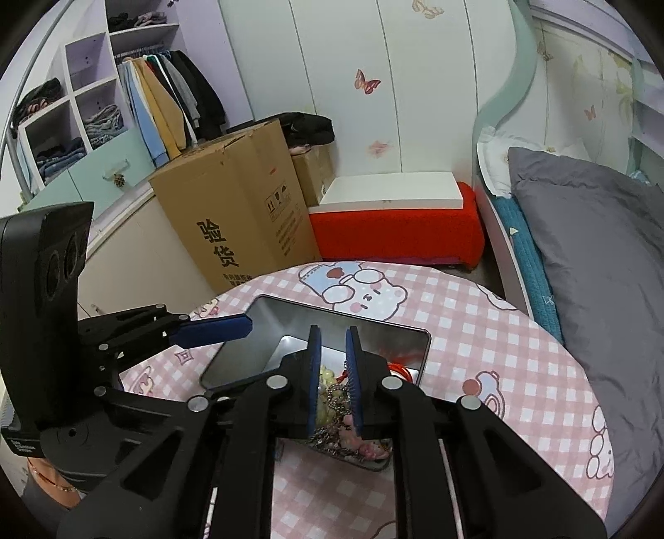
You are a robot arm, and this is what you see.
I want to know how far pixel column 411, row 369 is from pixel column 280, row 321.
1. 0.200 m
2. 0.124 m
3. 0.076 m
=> 2.
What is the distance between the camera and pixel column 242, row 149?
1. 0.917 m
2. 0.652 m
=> 2.
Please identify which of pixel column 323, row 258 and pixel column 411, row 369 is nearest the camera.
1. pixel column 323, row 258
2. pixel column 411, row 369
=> 2.
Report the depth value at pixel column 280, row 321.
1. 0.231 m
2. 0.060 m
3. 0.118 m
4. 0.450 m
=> 1.
